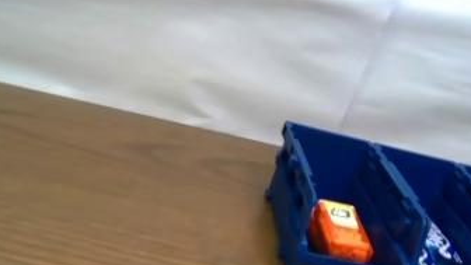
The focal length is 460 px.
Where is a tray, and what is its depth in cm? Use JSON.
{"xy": [456, 234], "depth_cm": 46.1}
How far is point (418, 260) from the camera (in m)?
0.370
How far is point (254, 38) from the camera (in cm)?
54.0
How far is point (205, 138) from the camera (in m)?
0.600
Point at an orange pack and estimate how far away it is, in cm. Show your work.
Position in the image: (341, 230)
Edge pixels: (308, 224), (367, 236)
Size in the image = sqrt((367 - 308)^2 + (236 - 224)^2) = 60 px
Real size ≈ 5.0 cm
Distance = focal length * real size / size in the image = 460 * 5.0 / 60 = 38.3 cm
